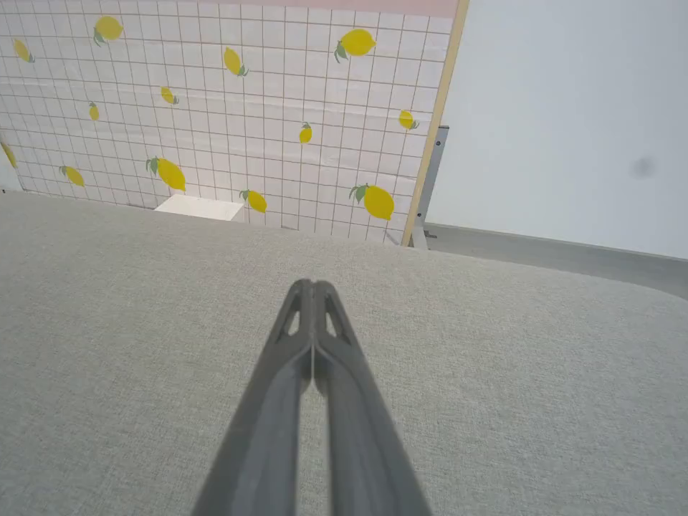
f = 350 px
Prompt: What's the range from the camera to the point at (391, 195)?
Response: About 84.9 cm from the camera.

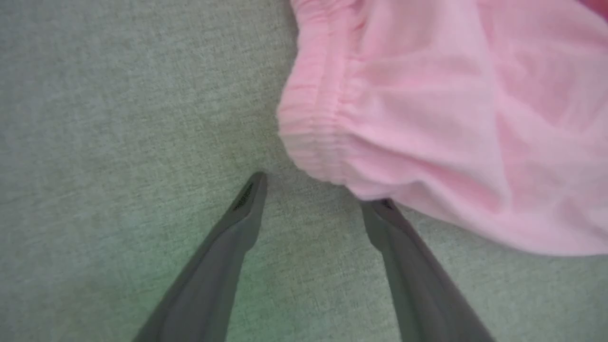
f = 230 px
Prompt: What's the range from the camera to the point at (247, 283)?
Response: About 9.6 cm from the camera.

